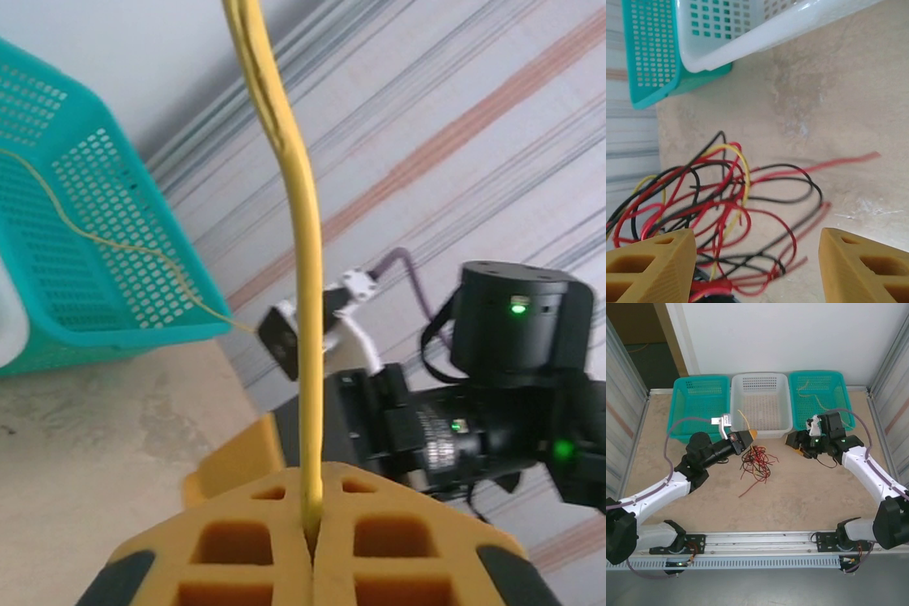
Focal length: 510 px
- the surface at (485, 492) depth value: 675 millimetres
- the surface at (85, 258) depth value: 578 millimetres
- the surface at (425, 66) depth value: 705 millimetres
- the surface at (49, 216) depth value: 567 millimetres
- the surface at (287, 411) depth value: 211 millimetres
- the surface at (431, 259) depth value: 704 millimetres
- the surface at (287, 411) to the surface at (431, 259) straight line: 538 millimetres
